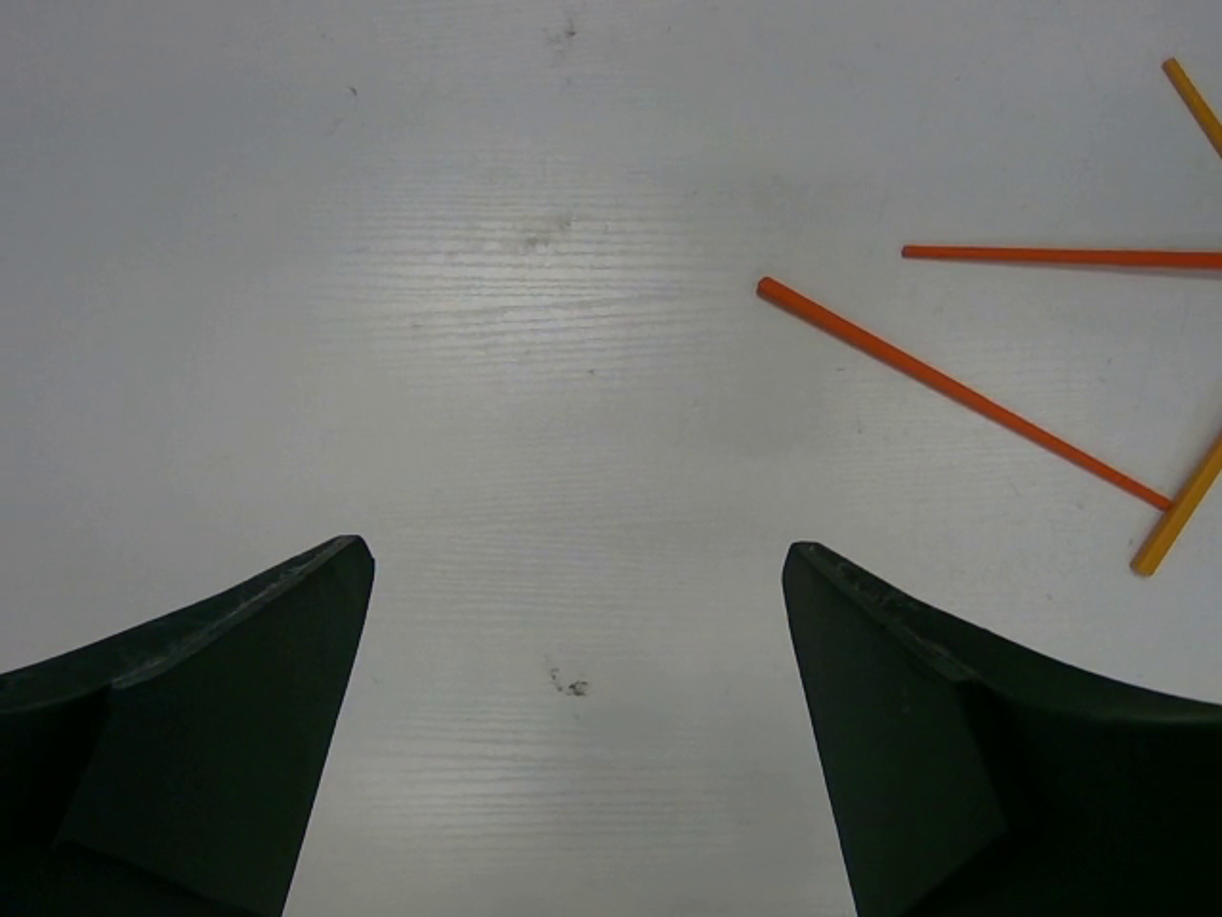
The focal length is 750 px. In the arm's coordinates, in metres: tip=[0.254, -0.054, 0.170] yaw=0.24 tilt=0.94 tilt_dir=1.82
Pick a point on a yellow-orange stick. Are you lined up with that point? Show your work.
Yellow-orange stick: at (1203, 478)
Spot straight below the gripper: (594, 535)
Offset right in the picture ~ 0.244 m
Offset up in the picture ~ 0.025 m
Picture right, in the arm's axes = (cos(yaw), sin(yaw)) = (cos(0.24), sin(0.24)) = (0.971, 0.238)
Picture up, in the arm's axes = (-sin(yaw), cos(yaw)) = (-0.238, 0.971)
Move = offset right * picture right + offset up * picture up = 0.244 * (0.971, 0.238) + 0.025 * (-0.238, 0.971) = (0.231, 0.082) m
Target = tip + move = (0.254, -0.054) + (0.231, 0.082) = (0.485, 0.028) m
Distance to move = sqrt(0.231**2 + 0.082**2) = 0.245 m
Lined up (within 0.02 m)? 0.245 >= 0.02, so no
